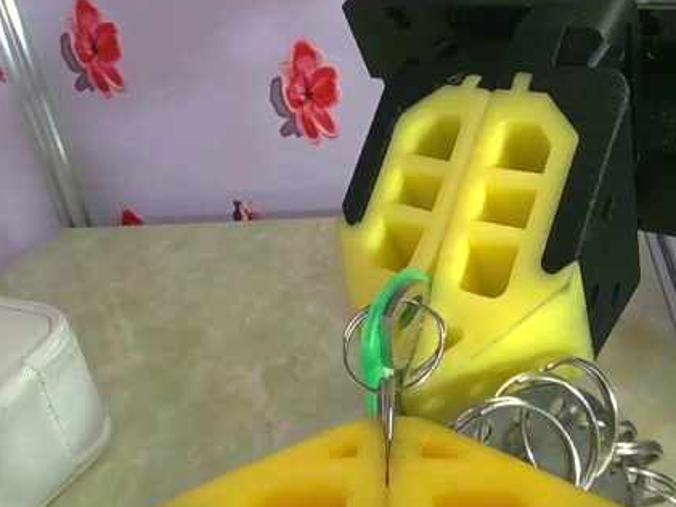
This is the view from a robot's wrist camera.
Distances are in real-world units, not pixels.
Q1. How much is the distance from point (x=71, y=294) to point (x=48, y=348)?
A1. 11.3 inches

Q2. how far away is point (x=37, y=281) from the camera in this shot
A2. 27.9 inches

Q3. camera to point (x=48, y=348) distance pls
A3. 15.5 inches

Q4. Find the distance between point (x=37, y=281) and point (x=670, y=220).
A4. 27.3 inches

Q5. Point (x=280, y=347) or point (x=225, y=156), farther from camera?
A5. point (x=225, y=156)

